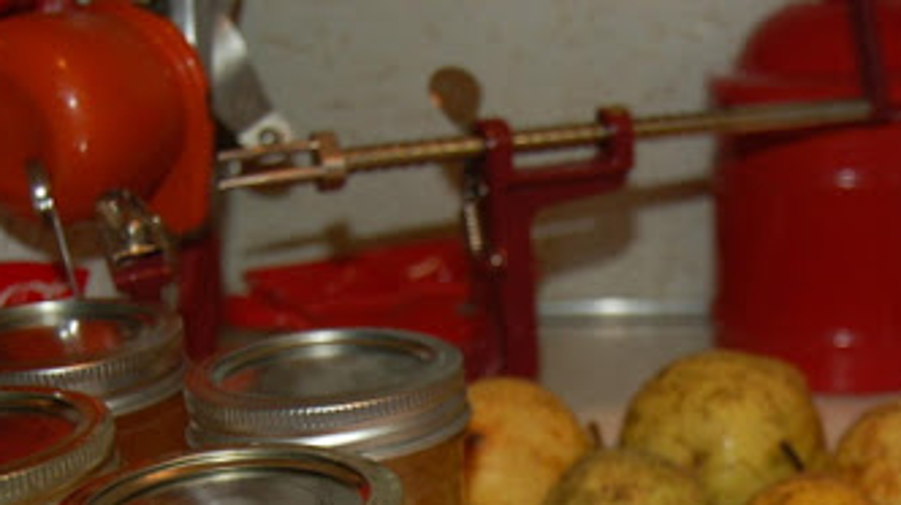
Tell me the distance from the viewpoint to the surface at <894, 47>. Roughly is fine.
69 cm.
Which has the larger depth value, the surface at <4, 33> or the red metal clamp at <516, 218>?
The red metal clamp at <516, 218>.
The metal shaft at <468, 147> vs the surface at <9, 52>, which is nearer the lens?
The surface at <9, 52>.
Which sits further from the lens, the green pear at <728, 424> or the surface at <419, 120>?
The surface at <419, 120>.
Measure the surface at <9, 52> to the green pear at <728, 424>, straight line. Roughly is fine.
22 cm.
